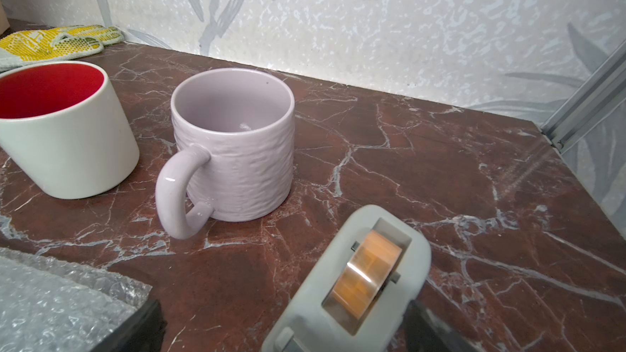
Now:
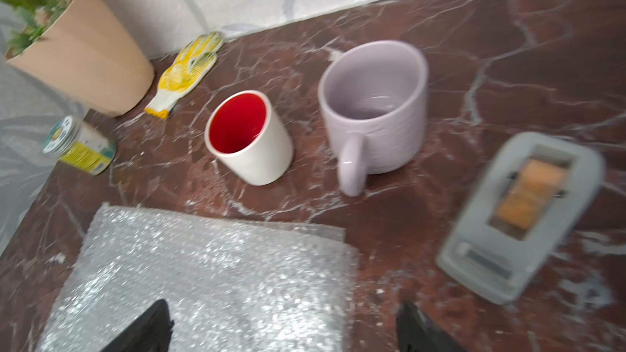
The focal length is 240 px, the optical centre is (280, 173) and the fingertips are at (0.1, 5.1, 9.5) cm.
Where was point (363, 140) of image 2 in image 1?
[203, 159]
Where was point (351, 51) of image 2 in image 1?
[230, 69]
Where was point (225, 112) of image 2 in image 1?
[38, 74]
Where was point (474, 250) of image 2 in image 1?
[296, 341]
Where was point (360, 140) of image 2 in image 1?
[198, 156]
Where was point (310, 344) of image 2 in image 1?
out of view
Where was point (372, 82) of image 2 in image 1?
[245, 112]
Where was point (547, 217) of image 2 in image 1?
[380, 306]
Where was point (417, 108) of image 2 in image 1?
[277, 144]
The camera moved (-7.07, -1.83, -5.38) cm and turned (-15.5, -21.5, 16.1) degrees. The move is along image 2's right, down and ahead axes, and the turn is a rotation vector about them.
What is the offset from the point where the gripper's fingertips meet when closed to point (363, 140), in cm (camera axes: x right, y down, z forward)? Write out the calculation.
Same point in image 1: (203, 159)
Lens distortion: small
Corrected for the turn = (203, 159) rotated by (15.5, 21.5, -16.1) degrees = (284, 103)
Parallax in x = 284 − 363 = -79 px
Pixels from centre = 284 − 280 = 4 px
Depth = (focal length × move right − pixels from centre × move ahead) / parallax = (240 × (-7.07) − 4 × (-5.38)) / (-79) = (-1696.8 − (-21.52)) / (-79) = -1675.28 / (-79) = 21.2 cm
Right of the camera ≈ 7.3 cm
Down from the camera ≈ -2.7 cm
From the fingertips = (right, down, depth) − fingertips = (7.3, -2.7, 21.2) − (0.1, 5.1, 9.5) = (7.2, -7.8, 11.7) cm
Would the fingertips close on that exact spot? no
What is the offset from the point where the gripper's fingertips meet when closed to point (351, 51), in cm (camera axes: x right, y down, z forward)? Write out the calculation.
Same point in image 1: (230, 69)
Lens distortion: small
Corrected for the turn = (230, 69) rotated by (15.5, 21.5, -16.1) degrees = (279, -7)
Parallax in x = 279 − 351 = -72 px
Pixels from centre = 279 − 280 = -1 px
Depth = (focal length × move right − pixels from centre × move ahead) / parallax = (240 × (-7.07) − (-1) × (-5.38)) / (-72) = (-1696.8 − 5.38) / (-72) = -1702.18 / (-72) = 23.6 cm
Right of the camera ≈ 6.9 cm
Down from the camera ≈ -11.2 cm
From the fingertips = (right, down, depth) − fingertips = (6.9, -11.2, 23.6) − (0.1, 5.1, 9.5) = (6.8, -16.3, 14.1) cm
Would the fingertips close on that exact spot? no
